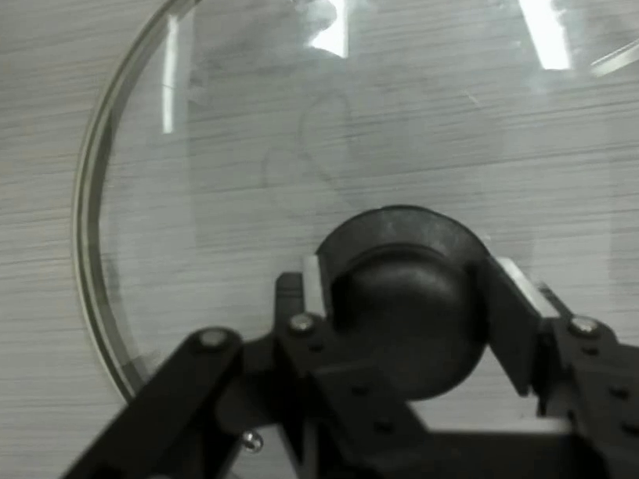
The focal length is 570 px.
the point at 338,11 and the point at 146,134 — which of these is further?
the point at 146,134

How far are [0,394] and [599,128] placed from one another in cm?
28.0

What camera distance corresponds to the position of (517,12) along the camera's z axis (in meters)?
0.197

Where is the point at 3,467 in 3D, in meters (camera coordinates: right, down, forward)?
(-0.155, 0.112, 0.277)

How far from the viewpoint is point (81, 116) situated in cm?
22.9

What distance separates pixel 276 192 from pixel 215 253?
0.120ft

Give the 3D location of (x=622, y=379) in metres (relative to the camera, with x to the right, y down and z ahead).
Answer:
(0.053, 0.025, 0.103)

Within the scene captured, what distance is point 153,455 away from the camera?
0.285 feet

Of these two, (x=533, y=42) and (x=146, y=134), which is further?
(x=146, y=134)

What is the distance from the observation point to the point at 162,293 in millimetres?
243

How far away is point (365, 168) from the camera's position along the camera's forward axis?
0.218 meters

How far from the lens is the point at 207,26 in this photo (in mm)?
216

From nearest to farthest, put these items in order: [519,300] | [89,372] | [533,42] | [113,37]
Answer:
[519,300] < [533,42] < [113,37] < [89,372]

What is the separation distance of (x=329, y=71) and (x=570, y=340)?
131 mm

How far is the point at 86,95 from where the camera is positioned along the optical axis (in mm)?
227

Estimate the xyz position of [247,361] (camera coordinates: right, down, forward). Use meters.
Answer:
(-0.015, 0.025, 0.119)

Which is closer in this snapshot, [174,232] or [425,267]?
[425,267]

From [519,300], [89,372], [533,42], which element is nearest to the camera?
[519,300]

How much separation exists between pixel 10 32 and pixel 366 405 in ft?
0.710

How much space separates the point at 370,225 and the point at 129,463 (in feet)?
0.334

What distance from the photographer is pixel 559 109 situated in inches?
7.99

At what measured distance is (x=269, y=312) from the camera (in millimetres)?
237

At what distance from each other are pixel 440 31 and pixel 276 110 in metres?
0.065
